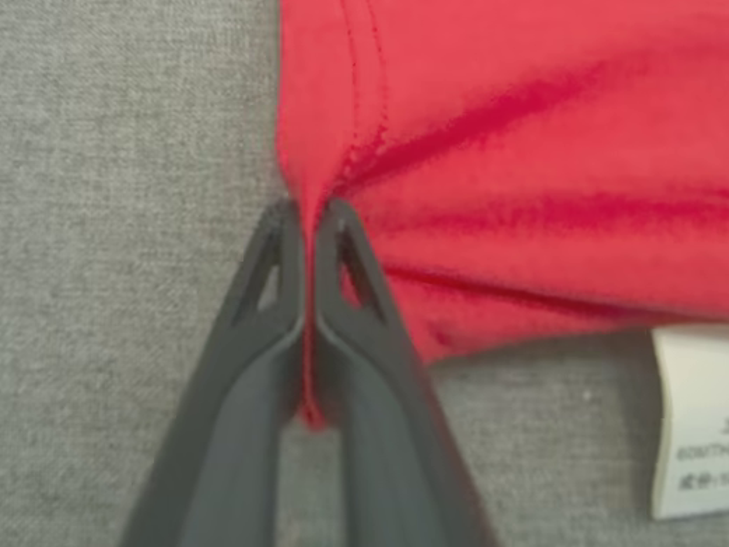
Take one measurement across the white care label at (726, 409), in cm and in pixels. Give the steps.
True size ≈ 3.1 cm
Opposite edges: (726, 325), (726, 511)
Size in pixels = 511 - 325 = 186 px
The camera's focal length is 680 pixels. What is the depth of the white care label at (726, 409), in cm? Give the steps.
Distance = focal length · true size / size in pixels = 680 · 3.1 / 186 = 11.3 cm
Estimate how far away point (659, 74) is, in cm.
14.6
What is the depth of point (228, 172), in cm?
13.2
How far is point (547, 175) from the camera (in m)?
0.130
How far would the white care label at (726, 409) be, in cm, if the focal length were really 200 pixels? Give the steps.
Distance = focal length · true size / size in pixels = 200 · 3.1 / 186 = 3.3 cm
